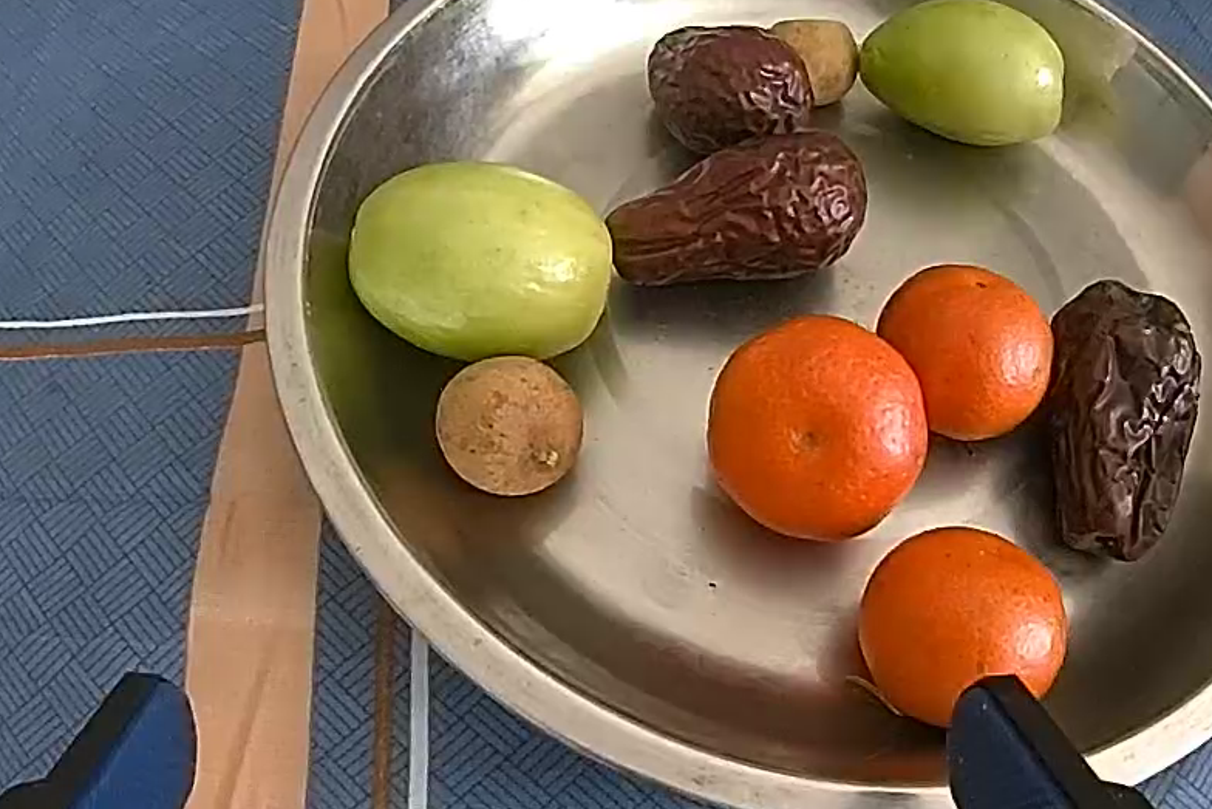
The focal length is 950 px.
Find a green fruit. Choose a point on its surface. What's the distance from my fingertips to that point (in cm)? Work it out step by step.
Where the fingertips would meet: at (572, 679), depth ≈ 12.9 cm
Green fruit: at (470, 259), depth ≈ 16.7 cm
Ahead = object depth - fingertip depth = 16.7 - 12.9 = 3.8 cm
Right of the fingertips ≈ -1.8 cm
Down from the fingertips ≈ -6.5 cm
Straight-line distance = √(ahead² + right² + down²) = √(3.8² + (-1.8)² + (-6.5)²) = 7.7 cm
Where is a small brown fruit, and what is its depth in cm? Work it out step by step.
Location: (512, 426)
Edge pixels: (436, 426), (582, 426)
Span in pixels = 582 - 436 = 146 px
Real span ≈ 2.5 cm
Distance = focal length × real span / span in pixels = 950 × 2.5 / 146 = 16.3 cm
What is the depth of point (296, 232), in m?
0.171
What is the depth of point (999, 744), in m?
0.090
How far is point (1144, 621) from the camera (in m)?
0.150
